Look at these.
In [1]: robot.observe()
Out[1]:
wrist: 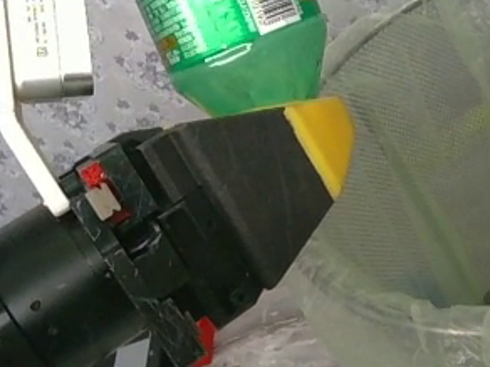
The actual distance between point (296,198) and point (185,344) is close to 2.3 inches.
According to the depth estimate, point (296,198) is 8.4 inches from the camera.
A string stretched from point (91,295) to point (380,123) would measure 10.7 inches.
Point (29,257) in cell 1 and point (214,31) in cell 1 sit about 3.7 inches from each other.
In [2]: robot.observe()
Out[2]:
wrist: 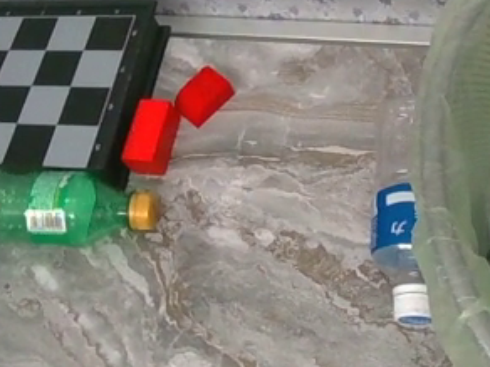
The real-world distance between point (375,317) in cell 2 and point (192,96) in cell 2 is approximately 9.8 inches.
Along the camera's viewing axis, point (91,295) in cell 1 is 8.2 inches out.
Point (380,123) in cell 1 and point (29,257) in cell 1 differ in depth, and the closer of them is point (29,257) in cell 1.
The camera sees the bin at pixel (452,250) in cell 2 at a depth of 7.7 inches.
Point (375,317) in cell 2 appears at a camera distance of 18.8 inches.
